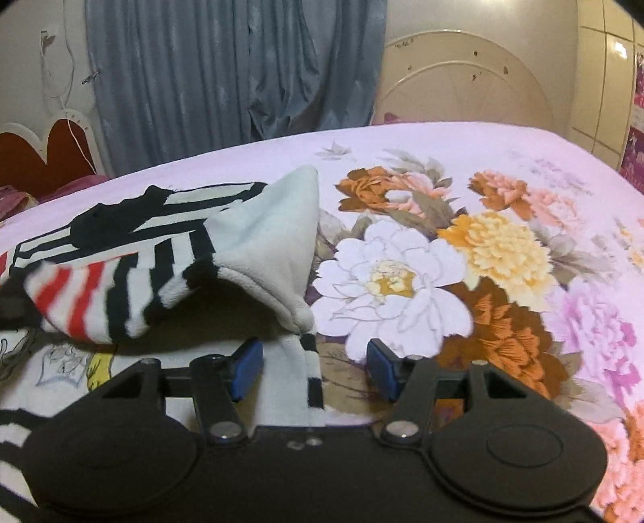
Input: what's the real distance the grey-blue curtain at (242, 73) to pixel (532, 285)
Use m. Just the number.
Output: 1.376
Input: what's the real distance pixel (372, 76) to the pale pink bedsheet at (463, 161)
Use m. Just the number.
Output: 1.047
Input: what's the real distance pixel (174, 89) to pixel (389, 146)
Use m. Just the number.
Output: 1.220
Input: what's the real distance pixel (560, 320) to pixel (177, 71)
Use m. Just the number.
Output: 1.520
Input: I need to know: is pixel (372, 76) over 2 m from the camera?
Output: nope
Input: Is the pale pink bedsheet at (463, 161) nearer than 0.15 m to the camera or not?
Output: nope
